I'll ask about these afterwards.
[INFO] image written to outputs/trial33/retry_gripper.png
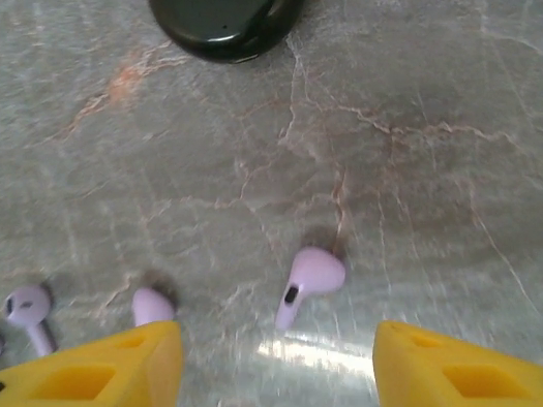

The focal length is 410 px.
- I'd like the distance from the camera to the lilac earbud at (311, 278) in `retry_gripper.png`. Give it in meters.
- 0.120 m
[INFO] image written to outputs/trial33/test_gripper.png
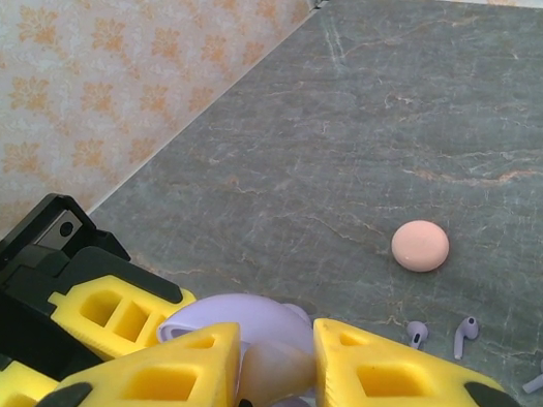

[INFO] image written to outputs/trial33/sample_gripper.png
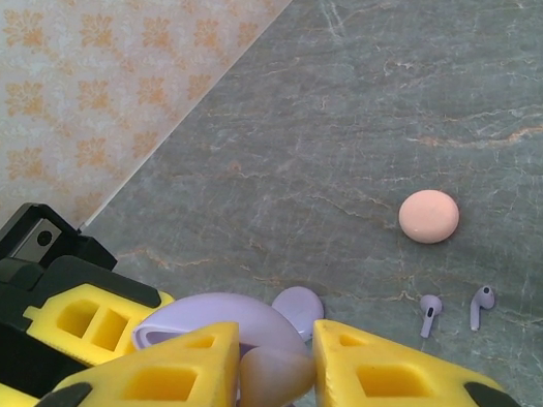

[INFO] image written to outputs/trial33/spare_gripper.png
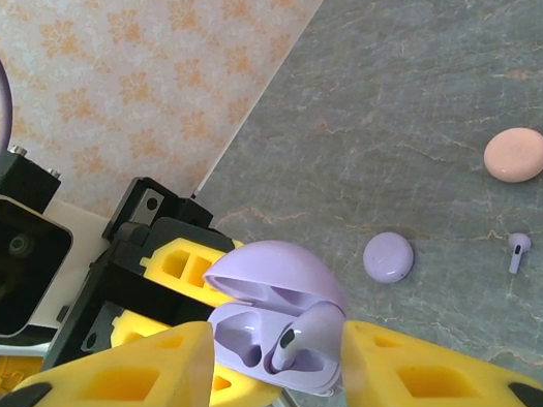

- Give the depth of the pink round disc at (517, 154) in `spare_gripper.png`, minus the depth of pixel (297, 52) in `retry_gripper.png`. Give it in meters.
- 0.211 m
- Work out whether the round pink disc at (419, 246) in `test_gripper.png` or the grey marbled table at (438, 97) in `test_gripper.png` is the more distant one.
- the grey marbled table
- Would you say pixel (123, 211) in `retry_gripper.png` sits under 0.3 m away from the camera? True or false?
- true
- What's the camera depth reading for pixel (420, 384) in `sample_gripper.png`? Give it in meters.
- 0.068 m
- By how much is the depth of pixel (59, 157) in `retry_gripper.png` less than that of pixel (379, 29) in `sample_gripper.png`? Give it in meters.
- 0.383 m
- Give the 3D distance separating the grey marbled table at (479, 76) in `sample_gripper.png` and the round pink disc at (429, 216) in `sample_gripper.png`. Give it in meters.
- 0.186 m
